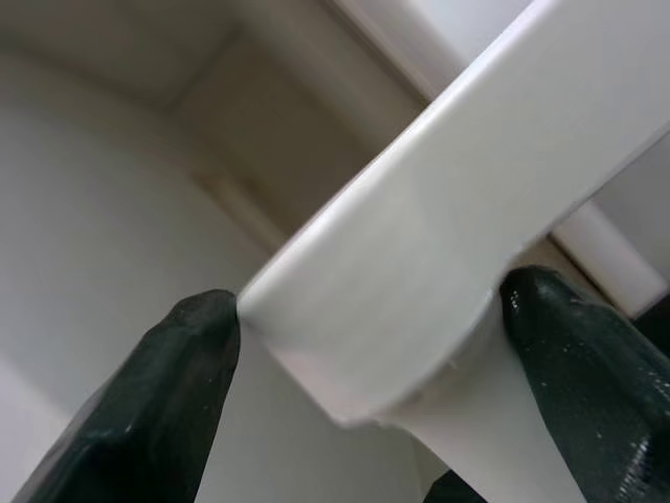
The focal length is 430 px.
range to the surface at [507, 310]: 0.086 meters.
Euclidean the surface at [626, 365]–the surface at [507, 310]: 0.026 meters.
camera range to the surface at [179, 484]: 0.066 meters.
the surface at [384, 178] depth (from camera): 0.077 meters.
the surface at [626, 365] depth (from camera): 0.062 meters.
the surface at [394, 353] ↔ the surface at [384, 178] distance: 0.032 meters.
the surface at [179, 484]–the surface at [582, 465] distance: 0.066 meters.
